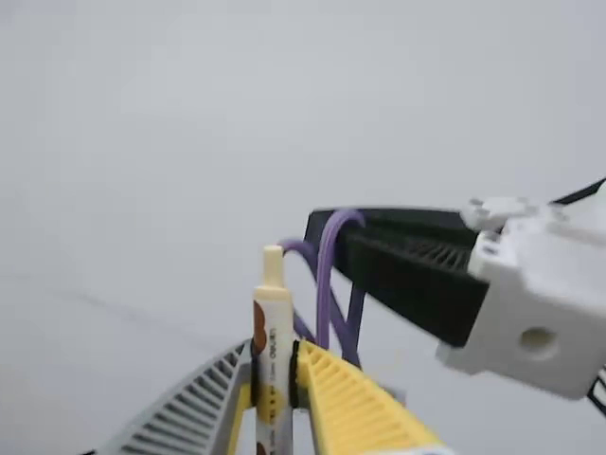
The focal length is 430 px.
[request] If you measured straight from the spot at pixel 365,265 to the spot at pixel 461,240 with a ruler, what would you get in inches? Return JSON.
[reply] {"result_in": 1.8}
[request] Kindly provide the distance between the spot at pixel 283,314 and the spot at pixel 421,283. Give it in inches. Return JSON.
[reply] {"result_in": 2.1}
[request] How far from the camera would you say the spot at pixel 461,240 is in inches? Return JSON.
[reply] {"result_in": 7.0}
